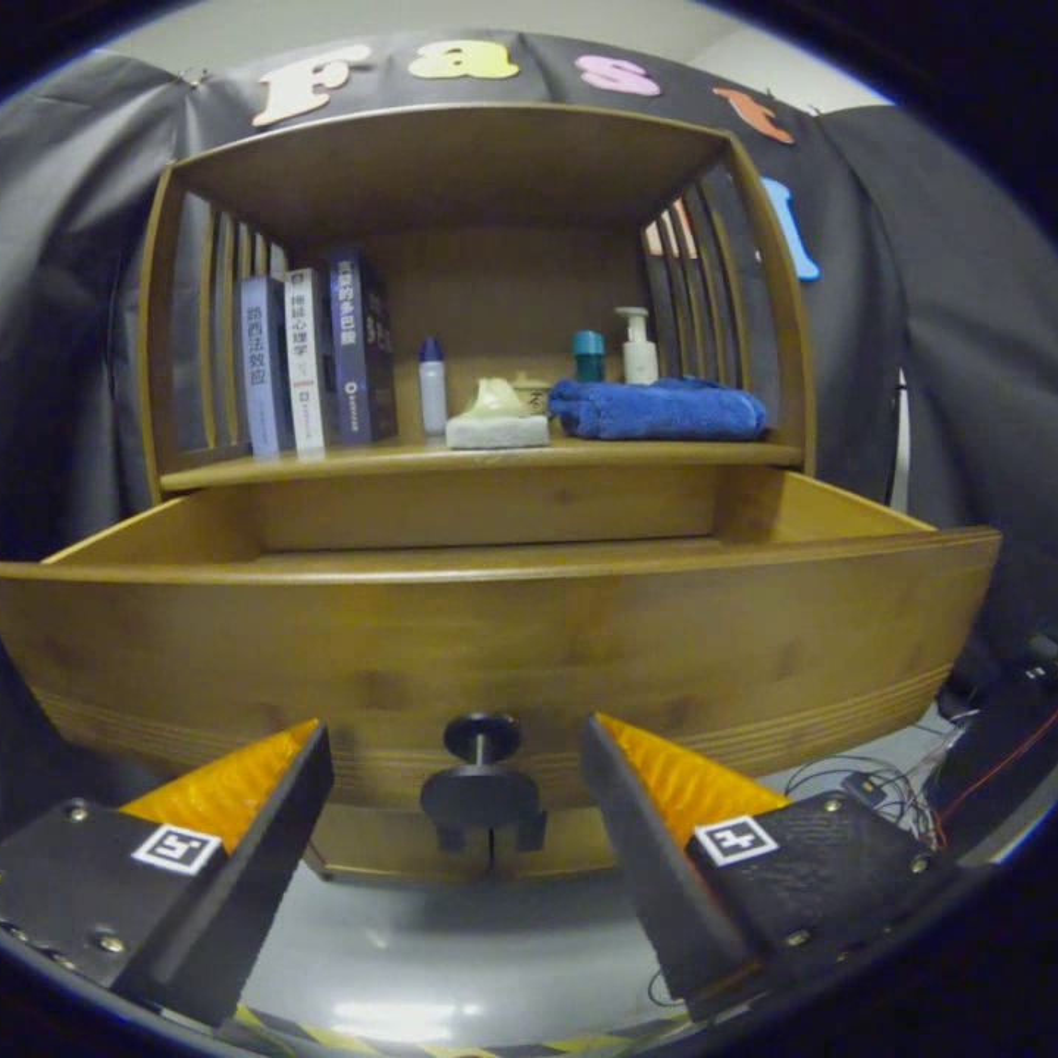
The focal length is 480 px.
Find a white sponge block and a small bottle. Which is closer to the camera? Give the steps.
White sponge block: at (497, 431), depth ≈ 32.8 cm
Small bottle: at (431, 387), depth ≈ 54.9 cm
Comparison: 32.8 < 54.9
Closer to the camera: white sponge block
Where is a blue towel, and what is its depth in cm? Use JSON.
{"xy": [679, 409], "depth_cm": 35.1}
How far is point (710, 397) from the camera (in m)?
0.354
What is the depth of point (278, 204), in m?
0.402
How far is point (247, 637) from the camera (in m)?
0.157
